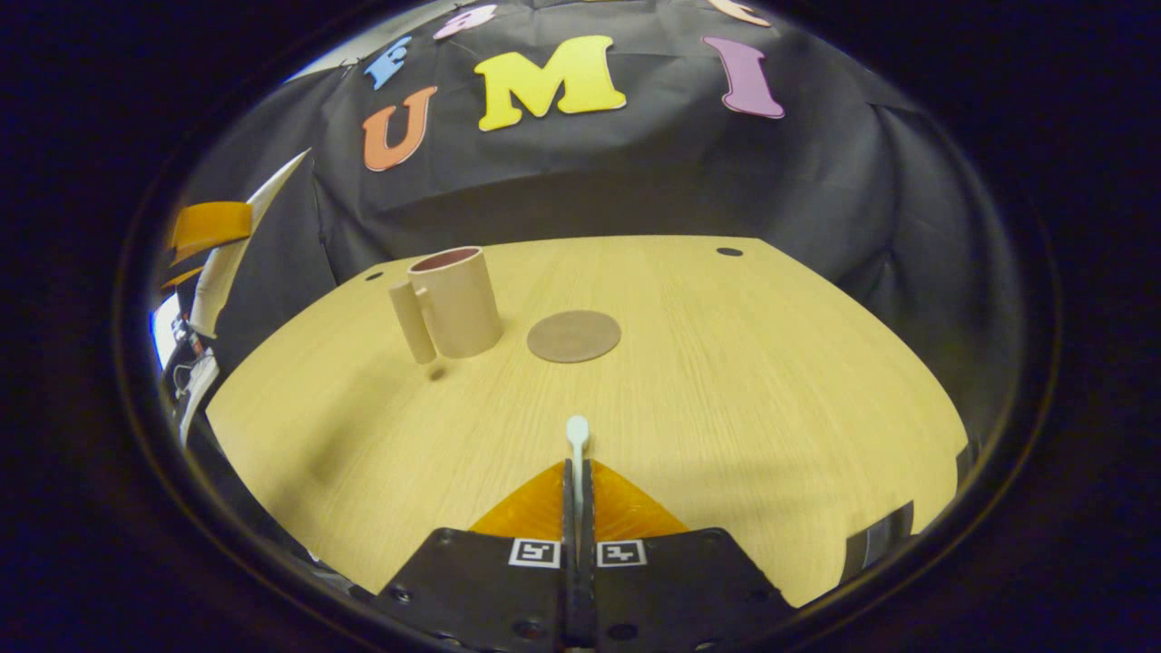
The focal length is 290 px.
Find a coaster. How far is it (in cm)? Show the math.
Pixel: (573, 336)
Edge pixels: (528, 336), (621, 336)
Size in pixels = 621 − 528 = 93 px
Real size ≈ 8.4 cm
Distance = focal length × real size ÷ size in pixels = 290 × 8.4 ÷ 93 = 26.2 cm
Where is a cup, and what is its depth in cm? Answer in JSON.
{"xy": [458, 304], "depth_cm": 21.8}
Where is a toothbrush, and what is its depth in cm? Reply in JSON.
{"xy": [577, 462], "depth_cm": 13.1}
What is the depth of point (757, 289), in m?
0.31
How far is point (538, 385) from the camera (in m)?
0.20
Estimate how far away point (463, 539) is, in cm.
6.1
